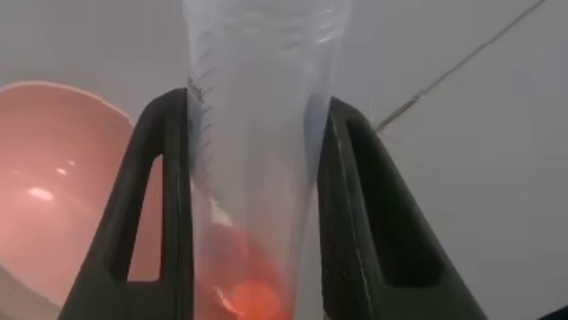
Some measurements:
From this vantage point, how far off is the red tube at 253,188? [cm] A rough figure will do.
13

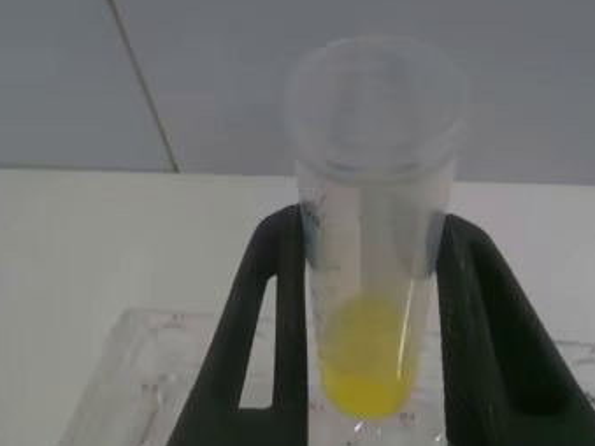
From this vantage point, how far off is the spot at pixel 55,185? [cm] A rough figure will do.
46

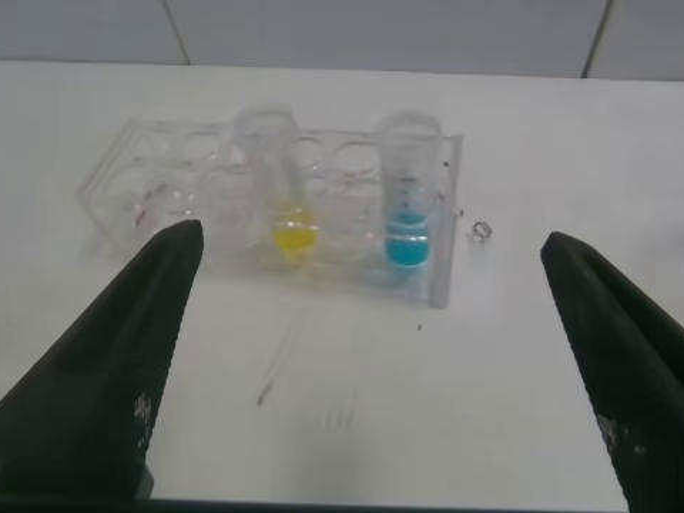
From this vantage point, how far off is the spot at pixel 403,378? [cm] A rough figure will do.
28

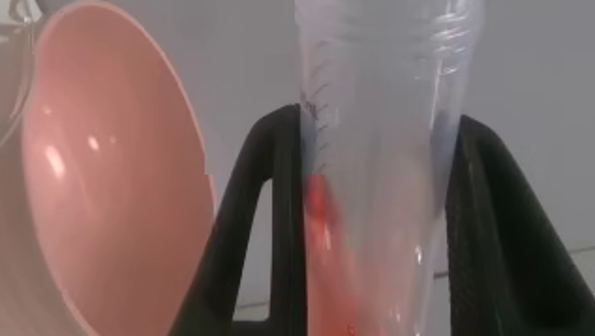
From this vantage point, how far off is the spot at pixel 522,329? [cm] A rough figure will do.
8

